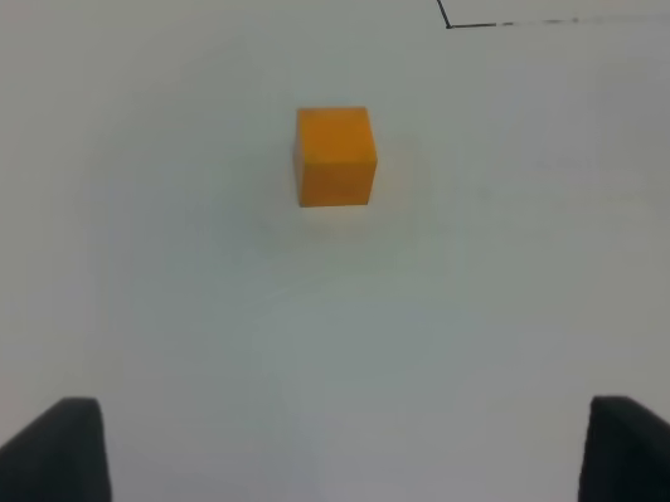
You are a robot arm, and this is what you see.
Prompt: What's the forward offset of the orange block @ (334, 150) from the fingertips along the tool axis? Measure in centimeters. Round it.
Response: 28

